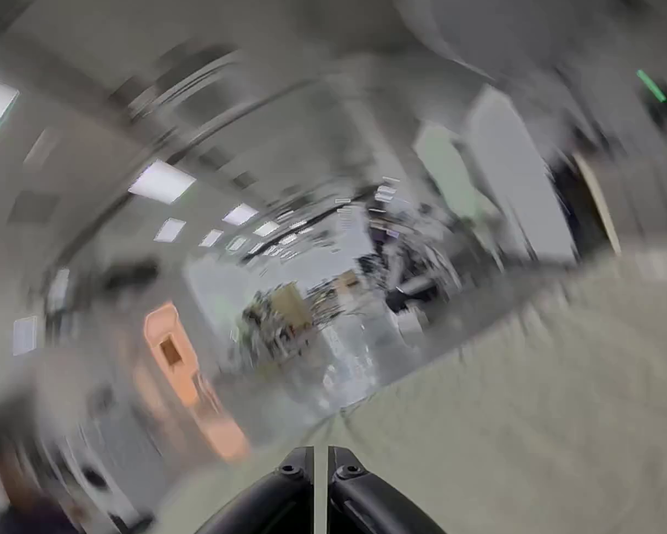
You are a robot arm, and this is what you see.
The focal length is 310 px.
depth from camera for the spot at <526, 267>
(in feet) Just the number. 8.2
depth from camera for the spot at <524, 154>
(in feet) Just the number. 8.2
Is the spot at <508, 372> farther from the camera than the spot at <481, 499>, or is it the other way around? spot at <508, 372>
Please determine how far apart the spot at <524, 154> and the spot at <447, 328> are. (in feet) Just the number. 5.9
